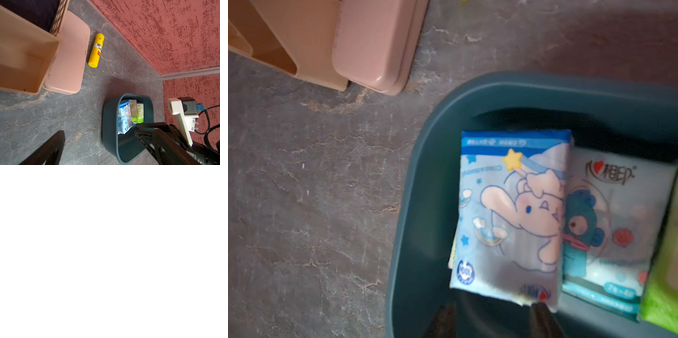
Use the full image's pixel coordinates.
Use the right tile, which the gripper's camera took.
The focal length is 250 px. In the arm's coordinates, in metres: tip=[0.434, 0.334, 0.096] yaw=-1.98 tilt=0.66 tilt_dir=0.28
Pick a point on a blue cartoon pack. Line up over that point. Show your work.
Blue cartoon pack: at (512, 210)
Going straight down, the gripper lands at: (505, 302)
Gap right in the picture ≈ 0.002 m
Gap up in the picture ≈ 0.038 m
Picture right, in the arm's axes = (cos(yaw), sin(yaw)) = (cos(-1.98), sin(-1.98)) = (-0.398, -0.917)
Picture up, in the arm's axes = (-sin(yaw), cos(yaw)) = (0.917, -0.398)
Move = gap right × picture right + gap up × picture up = 0.002 × (-0.398, -0.917) + 0.038 × (0.917, -0.398) = (0.034, -0.017) m
Target = tip + move = (0.434, 0.334) + (0.034, -0.017) = (0.468, 0.317) m
Length of the move = √(0.034² + (-0.017)²) = 0.038 m
Lined up before moving (within 0.02 m)? 0.038 ≥ 0.02, so no
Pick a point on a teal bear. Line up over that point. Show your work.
Teal bear: at (579, 229)
Going straight down, the gripper lands at: (505, 302)
Gap right in the picture ≈ 0.028 m
Gap up in the picture ≈ 0.028 m
Picture right, in the arm's axes = (cos(yaw), sin(yaw)) = (cos(-1.98), sin(-1.98)) = (-0.398, -0.917)
Picture up, in the arm's axes = (-sin(yaw), cos(yaw)) = (0.917, -0.398)
Move = gap right × picture right + gap up × picture up = 0.028 × (-0.398, -0.917) + 0.028 × (0.917, -0.398) = (0.015, -0.037) m
Target = tip + move = (0.434, 0.334) + (0.015, -0.037) = (0.449, 0.297) m
Length of the move = √(0.015² + (-0.037)²) = 0.040 m
Lined up before moving (within 0.02 m)? 0.040 ≥ 0.02, so no
